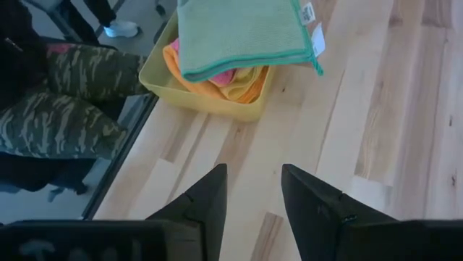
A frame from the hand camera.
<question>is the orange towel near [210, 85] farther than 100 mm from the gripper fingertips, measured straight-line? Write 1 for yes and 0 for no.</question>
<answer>1</answer>
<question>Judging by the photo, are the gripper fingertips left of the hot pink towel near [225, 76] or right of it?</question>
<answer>right</answer>
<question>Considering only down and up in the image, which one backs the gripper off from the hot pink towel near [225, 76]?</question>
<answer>down</answer>
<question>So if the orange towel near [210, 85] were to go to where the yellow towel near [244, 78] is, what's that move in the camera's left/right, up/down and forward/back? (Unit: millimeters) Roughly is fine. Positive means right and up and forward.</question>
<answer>[+50, +7, -15]</answer>
